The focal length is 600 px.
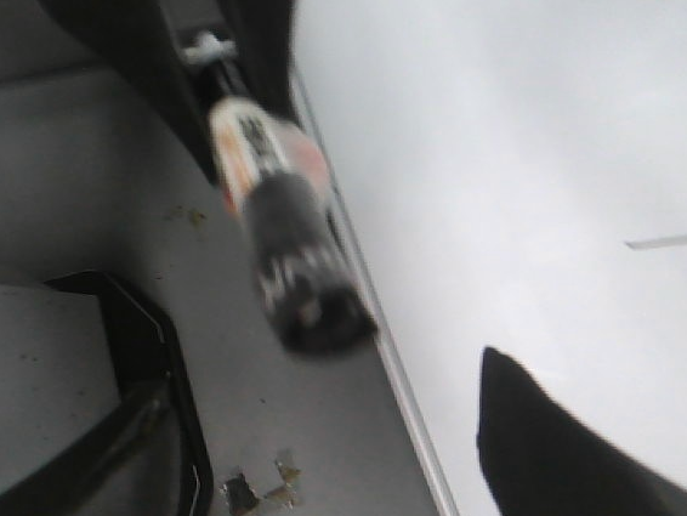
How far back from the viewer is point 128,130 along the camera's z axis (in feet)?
4.067

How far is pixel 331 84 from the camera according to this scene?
0.500m

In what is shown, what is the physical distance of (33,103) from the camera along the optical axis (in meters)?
1.221

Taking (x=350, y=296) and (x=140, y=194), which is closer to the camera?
(x=350, y=296)

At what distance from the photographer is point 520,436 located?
96 millimetres

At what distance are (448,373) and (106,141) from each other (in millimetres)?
1023

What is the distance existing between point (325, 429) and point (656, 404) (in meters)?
0.833

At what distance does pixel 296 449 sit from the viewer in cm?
109.1

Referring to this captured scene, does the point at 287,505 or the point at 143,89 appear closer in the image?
the point at 143,89

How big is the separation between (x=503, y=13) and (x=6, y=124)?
1132 millimetres

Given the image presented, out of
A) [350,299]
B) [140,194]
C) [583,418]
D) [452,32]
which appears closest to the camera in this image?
[350,299]

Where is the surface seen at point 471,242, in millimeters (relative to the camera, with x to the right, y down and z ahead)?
(88, -11, 414)

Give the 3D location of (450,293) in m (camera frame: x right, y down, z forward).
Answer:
(0.076, 0.025, 0.430)

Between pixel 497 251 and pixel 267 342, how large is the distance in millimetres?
802

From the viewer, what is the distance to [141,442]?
92mm

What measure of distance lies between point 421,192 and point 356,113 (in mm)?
92

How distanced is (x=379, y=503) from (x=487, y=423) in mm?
1055

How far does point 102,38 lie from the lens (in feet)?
0.452

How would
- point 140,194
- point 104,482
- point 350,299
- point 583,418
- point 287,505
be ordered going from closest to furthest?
point 104,482
point 350,299
point 583,418
point 287,505
point 140,194

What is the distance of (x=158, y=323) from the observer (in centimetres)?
104.9

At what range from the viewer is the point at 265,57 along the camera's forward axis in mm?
158

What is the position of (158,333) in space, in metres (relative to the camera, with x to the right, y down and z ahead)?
(-0.321, 0.131, 1.029)

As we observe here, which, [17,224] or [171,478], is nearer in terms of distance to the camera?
[171,478]
